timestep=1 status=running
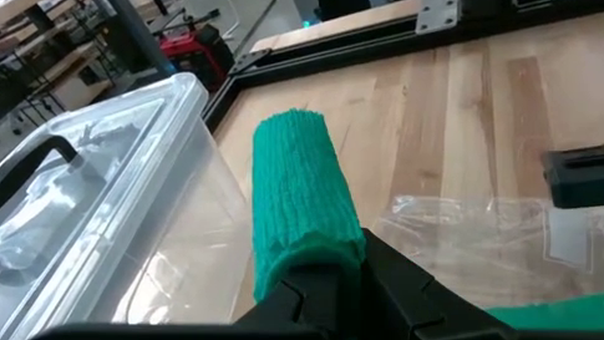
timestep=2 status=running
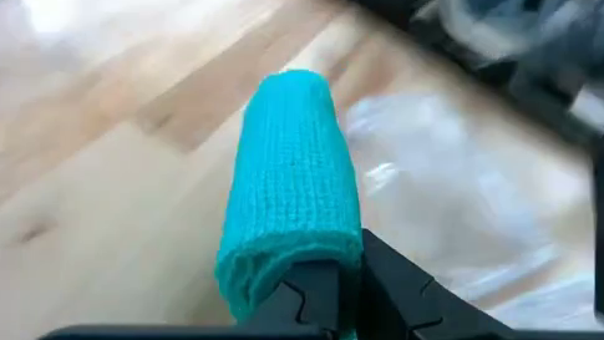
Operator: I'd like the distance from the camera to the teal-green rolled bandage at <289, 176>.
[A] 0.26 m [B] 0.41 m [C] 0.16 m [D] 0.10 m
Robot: [D]
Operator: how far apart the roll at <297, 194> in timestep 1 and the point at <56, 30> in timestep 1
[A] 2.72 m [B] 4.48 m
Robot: [A]
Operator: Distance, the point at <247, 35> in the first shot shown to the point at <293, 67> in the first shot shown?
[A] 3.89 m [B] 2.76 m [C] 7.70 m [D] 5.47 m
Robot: [B]
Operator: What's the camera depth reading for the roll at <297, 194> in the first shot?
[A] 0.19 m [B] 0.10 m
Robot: [B]
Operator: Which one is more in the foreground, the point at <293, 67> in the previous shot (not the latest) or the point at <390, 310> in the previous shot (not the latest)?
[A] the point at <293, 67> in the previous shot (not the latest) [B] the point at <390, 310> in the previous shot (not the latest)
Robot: [B]
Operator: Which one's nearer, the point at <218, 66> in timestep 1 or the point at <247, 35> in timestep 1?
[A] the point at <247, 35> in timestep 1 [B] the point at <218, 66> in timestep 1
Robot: [B]
